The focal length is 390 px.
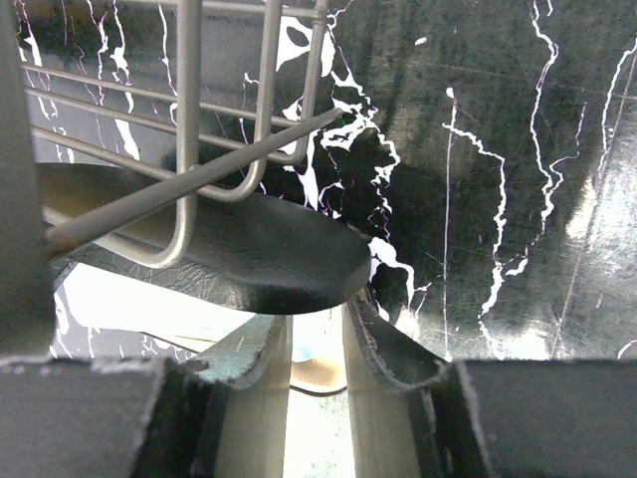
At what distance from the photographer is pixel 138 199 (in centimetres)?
5.6

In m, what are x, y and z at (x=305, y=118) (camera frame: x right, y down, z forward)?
(-0.005, -0.037, 0.116)

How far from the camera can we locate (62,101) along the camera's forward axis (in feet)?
0.65

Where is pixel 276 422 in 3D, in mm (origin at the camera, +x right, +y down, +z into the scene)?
(-11, 44, 95)

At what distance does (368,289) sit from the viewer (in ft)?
0.50

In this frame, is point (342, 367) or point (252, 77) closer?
point (252, 77)

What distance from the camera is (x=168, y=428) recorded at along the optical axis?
0.04 metres

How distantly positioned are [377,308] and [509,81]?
9.0cm

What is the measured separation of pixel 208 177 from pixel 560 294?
0.11m

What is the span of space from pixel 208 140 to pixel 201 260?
82 mm

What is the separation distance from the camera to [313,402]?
0.617ft

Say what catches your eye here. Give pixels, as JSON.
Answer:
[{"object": "wire rack", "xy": [190, 149]}, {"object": "black glasses case", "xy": [250, 259]}]

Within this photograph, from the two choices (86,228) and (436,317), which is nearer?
(86,228)

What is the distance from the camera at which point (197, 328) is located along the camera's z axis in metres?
0.18

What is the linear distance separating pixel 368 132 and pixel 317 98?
0.075ft

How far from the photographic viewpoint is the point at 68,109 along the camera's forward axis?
0.20 metres

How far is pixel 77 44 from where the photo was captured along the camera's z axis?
0.607 feet

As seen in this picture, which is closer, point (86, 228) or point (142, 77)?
point (86, 228)
